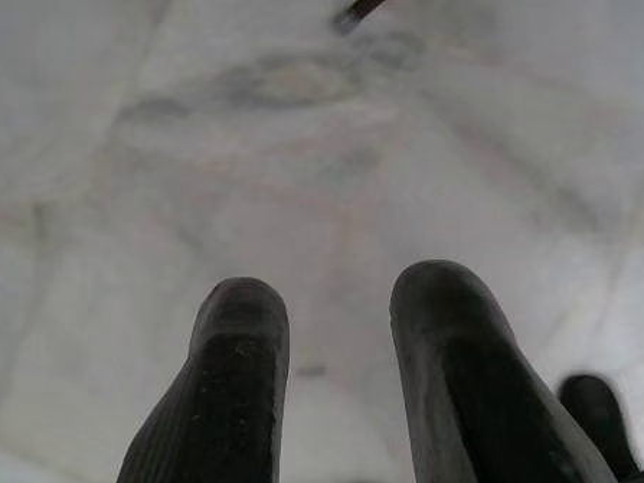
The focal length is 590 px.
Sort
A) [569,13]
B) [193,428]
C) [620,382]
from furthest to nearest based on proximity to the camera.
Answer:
[569,13]
[620,382]
[193,428]

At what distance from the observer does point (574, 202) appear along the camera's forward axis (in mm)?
703

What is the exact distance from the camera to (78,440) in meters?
0.65

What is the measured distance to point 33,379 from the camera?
66.4cm

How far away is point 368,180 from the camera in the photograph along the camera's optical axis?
706mm

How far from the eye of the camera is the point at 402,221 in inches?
27.37

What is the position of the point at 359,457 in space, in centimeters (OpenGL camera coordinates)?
(4.2, -24.2, -63.9)

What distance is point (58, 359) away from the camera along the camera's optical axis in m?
0.67

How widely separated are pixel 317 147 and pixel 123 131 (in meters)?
0.25

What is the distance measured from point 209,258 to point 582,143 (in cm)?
47.1

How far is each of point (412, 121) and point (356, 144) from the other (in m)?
0.07

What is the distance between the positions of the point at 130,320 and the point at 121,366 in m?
0.05

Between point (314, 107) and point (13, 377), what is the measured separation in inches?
19.08

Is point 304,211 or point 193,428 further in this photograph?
point 304,211

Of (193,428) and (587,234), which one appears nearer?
(193,428)

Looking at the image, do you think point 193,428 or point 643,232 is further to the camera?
point 643,232

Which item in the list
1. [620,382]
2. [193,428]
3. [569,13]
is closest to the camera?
[193,428]

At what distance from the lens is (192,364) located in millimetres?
73

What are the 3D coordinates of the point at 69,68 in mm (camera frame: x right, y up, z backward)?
(-352, 240, -813)

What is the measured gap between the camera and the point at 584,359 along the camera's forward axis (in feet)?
2.18

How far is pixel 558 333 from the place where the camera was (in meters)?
0.67

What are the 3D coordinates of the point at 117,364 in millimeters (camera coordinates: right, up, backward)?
(-239, -143, -665)

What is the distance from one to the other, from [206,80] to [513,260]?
439 mm
